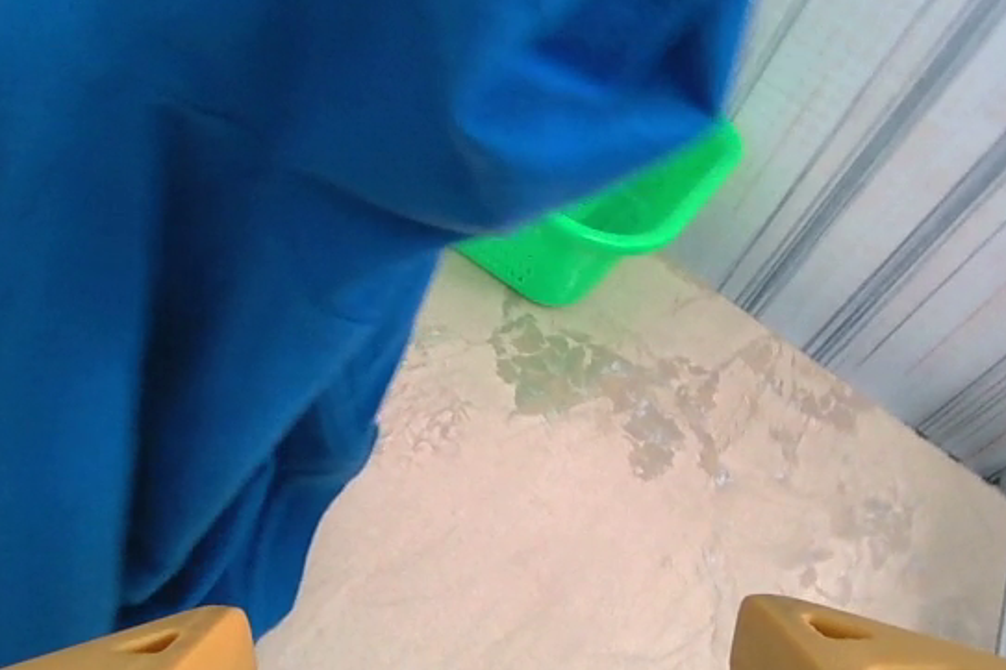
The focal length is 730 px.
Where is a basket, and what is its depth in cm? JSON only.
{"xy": [556, 258], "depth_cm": 47.4}
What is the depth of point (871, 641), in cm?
7.6
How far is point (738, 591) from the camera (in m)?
0.42
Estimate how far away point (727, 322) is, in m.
0.58
